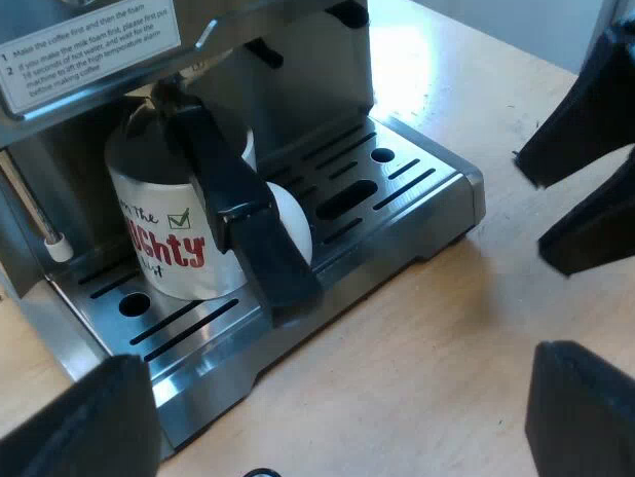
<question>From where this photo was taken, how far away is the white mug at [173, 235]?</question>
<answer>The depth is 34.6 cm.</answer>
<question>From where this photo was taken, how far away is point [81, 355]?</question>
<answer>The depth is 36.6 cm.</answer>
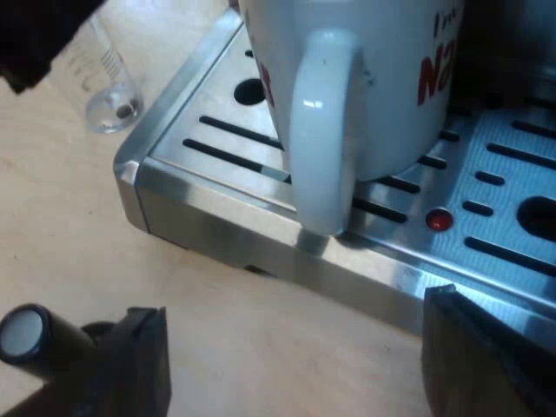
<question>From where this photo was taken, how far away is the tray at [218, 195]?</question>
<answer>The depth is 24.5 cm.</answer>
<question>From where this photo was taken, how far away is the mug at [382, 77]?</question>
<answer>The depth is 18.0 cm.</answer>
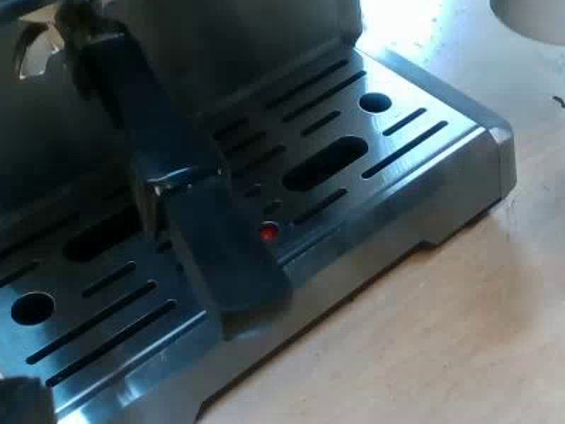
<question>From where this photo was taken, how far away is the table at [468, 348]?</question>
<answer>The depth is 43.9 cm.</answer>
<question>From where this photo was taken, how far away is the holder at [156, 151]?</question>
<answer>The depth is 24.9 cm.</answer>
